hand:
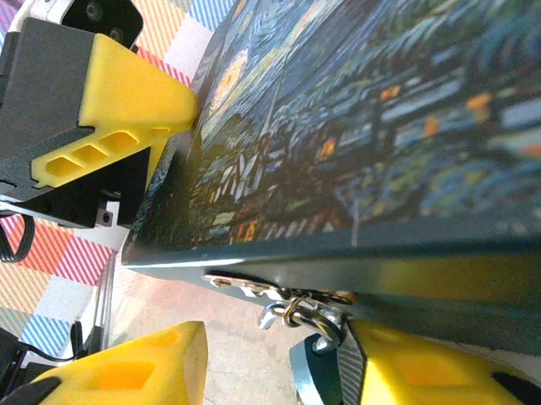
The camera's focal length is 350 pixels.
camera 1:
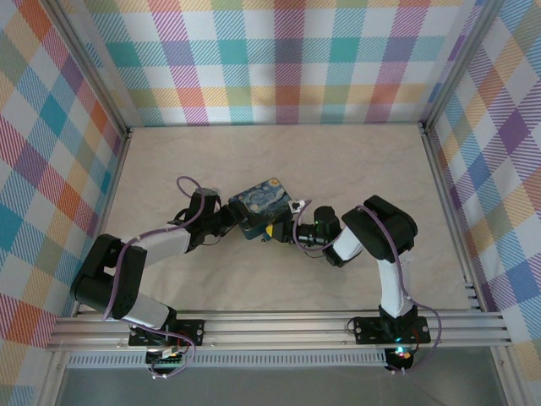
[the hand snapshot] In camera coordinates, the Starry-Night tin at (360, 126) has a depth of 1.6 inches.
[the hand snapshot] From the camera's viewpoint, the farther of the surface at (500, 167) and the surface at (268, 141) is the surface at (268, 141).
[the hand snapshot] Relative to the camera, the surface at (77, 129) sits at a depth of 4.3 inches.
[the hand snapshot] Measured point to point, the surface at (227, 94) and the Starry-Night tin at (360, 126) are 2.6 inches apart.
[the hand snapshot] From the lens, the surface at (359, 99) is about 1.7 inches away.
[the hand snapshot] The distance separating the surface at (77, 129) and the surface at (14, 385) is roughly 14.3 inches.
